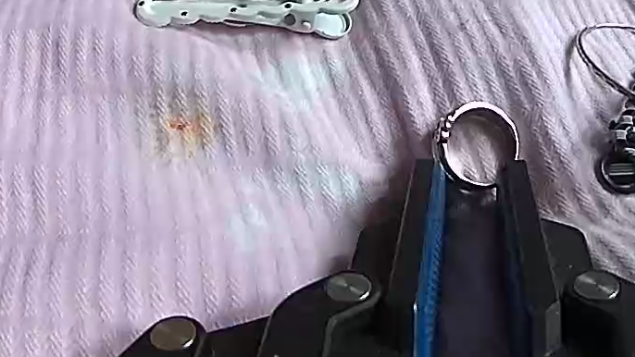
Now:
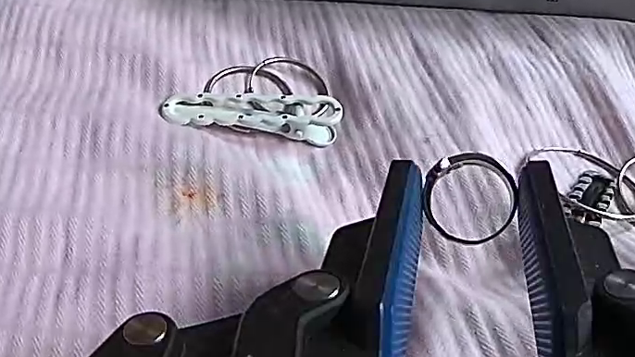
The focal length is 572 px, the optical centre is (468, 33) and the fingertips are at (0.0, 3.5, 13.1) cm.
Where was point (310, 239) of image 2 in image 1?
[333, 184]
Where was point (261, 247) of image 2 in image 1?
[276, 196]
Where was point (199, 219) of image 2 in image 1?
[194, 159]
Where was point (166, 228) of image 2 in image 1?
[154, 173]
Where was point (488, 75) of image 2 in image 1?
out of view
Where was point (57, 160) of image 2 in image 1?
[14, 90]
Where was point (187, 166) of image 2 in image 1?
[173, 88]
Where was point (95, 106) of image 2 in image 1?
[57, 13]
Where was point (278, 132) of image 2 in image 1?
[281, 24]
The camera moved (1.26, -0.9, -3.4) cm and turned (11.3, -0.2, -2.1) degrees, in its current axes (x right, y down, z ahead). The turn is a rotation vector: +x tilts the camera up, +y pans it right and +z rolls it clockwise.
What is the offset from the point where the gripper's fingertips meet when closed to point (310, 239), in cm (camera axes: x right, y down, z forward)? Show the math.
Match in image 1: (333, 184)
Lens distortion: too large to triangulate
Depth by eye ~ 13.5 cm
Right of the camera ~ -4.0 cm
Down from the camera ~ 5.2 cm
Offset = (right, down, depth) - fingertips = (-4.0, 5.2, 13.5) - (0.0, 3.5, 13.1) = (-4.0, 1.7, 0.4) cm
Between the fingers? no
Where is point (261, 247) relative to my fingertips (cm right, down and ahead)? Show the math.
Match in image 1: (276, 196)
Lens distortion: too large to triangulate
Depth by eye ~ 12.7 cm
Right of the camera ~ -5.1 cm
Down from the camera ~ 5.3 cm
Offset = (right, down, depth) - fingertips = (-5.1, 5.3, 12.7) - (0.0, 3.5, 13.1) = (-5.1, 1.8, -0.4) cm
Between the fingers? no
